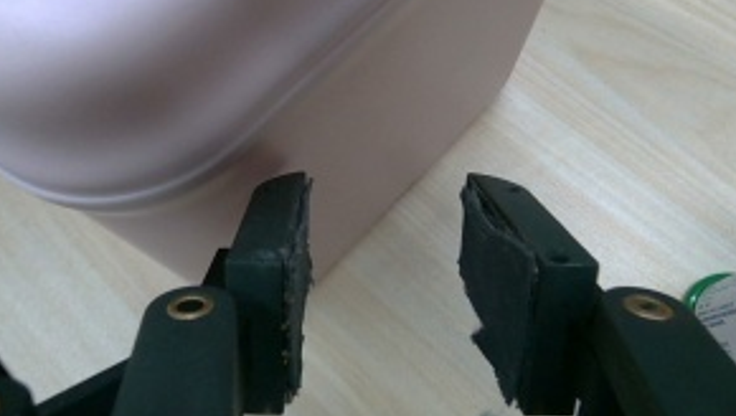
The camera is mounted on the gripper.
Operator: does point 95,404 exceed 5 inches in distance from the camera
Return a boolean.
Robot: False
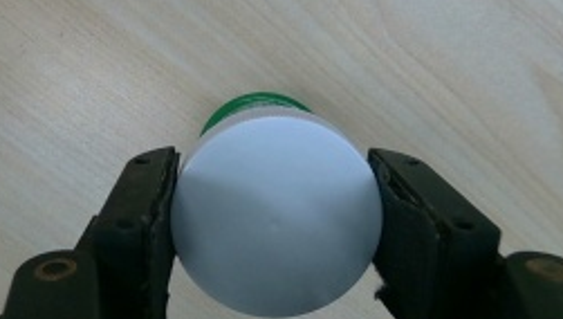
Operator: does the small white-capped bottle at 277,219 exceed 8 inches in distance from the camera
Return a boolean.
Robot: False
